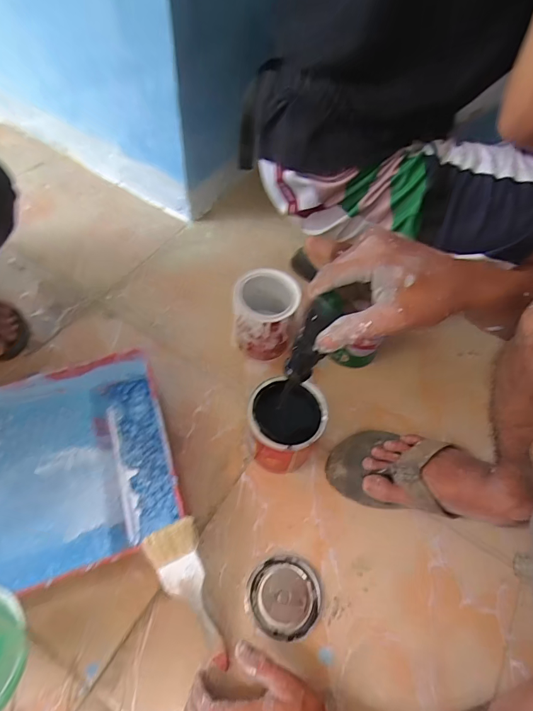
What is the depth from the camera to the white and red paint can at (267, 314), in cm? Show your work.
Edges: (267, 268), (267, 361)
Actual size parallel to the image plane ≈ 15.6 cm
Size in pixels = 361 - 268 = 93 px
Focal length ≈ 400 px
Distance from the camera = focal length * actual size / size in pixels = 400 * 15.6 / 93 = 67.1 cm
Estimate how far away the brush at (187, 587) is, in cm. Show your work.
Edges: (185, 515), (222, 668)
Actual size parallel to the image plane ≈ 18.1 cm
Size in pixels = sqrt((222 - 185)^2 + (668 - 515)^2) = 157 px
Distance from the camera = focal length * actual size / size in pixels = 400 * 18.1 / 157 = 46.1 cm
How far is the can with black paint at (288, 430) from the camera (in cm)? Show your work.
Edges: (282, 376), (282, 473)
Actual size parallel to the image plane ≈ 13.9 cm
Size in pixels = 473 - 376 = 97 px
Distance from the camera = focal length * actual size / size in pixels = 400 * 13.9 / 97 = 57.3 cm
